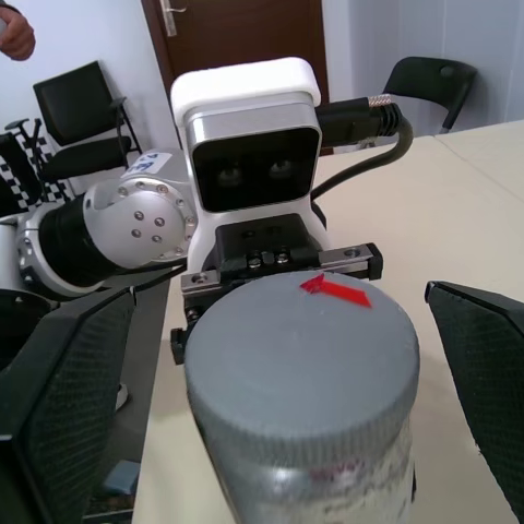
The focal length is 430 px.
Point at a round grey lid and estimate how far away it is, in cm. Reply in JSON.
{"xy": [302, 379], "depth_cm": 8.1}
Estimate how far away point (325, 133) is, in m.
0.146
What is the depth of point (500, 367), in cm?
7.4
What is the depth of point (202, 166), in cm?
13.8
